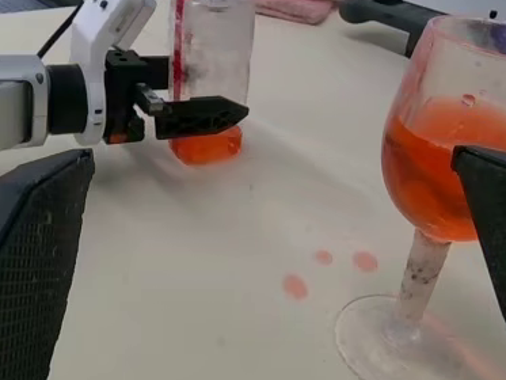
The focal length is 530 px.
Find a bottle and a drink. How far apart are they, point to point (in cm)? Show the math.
Bottle: at (215, 12), depth ≈ 38.1 cm
Drink: at (202, 149), depth ≈ 43.5 cm
Offset in the image plane ≈ 10.2 cm
Depth offset = 43.5 - 38.1 = 5.4 cm
Distance = √(offset in the image plane² + depth offset²) = √(10.2² + 5.4²) = 11.5 cm
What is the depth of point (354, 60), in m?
0.710
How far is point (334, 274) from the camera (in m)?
0.340
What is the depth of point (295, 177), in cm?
43.6
